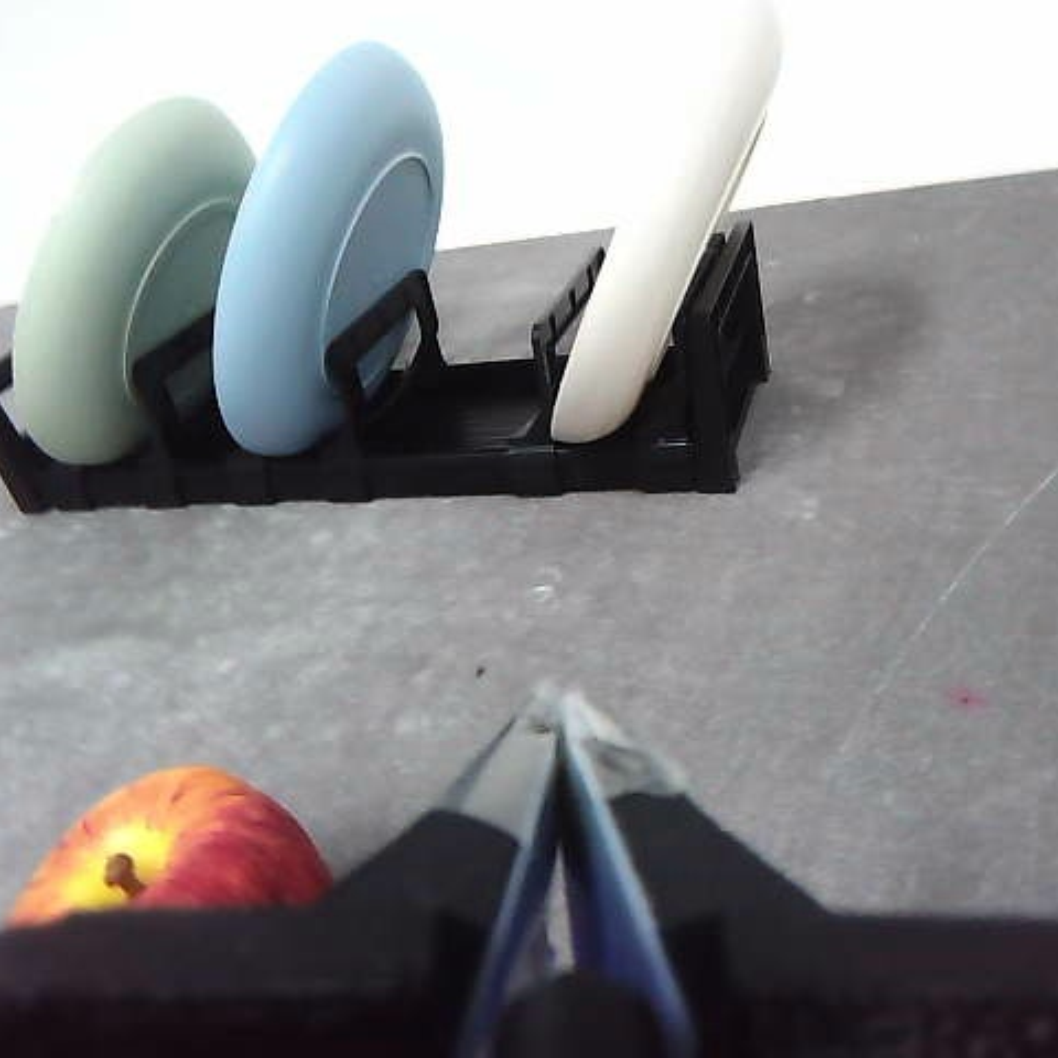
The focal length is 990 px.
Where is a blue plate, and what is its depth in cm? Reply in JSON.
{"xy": [340, 208], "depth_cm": 40.3}
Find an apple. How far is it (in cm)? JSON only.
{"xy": [188, 836], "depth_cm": 22.2}
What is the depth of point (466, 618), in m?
0.382
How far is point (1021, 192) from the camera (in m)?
0.643
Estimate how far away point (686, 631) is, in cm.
34.7
